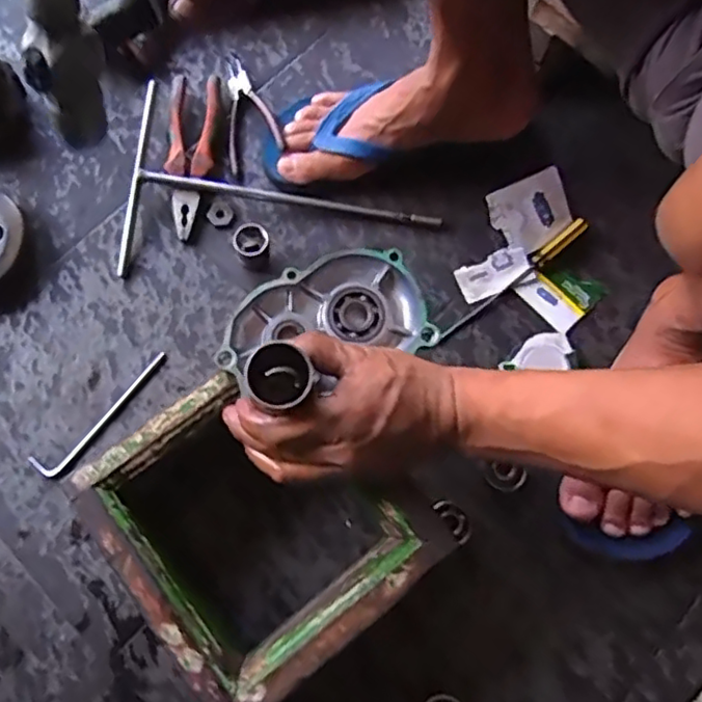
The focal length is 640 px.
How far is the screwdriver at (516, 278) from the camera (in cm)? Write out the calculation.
Edges: (430, 342), (585, 313)
True size parallel to the image plane: about 14.5 cm
Apparent size = sqrt((585 - 430)^2 + (342 - 313)^2) = 158 px
Depth = focal length * true size / apparent size = 640 * 14.5 / 158 = 58.7 cm
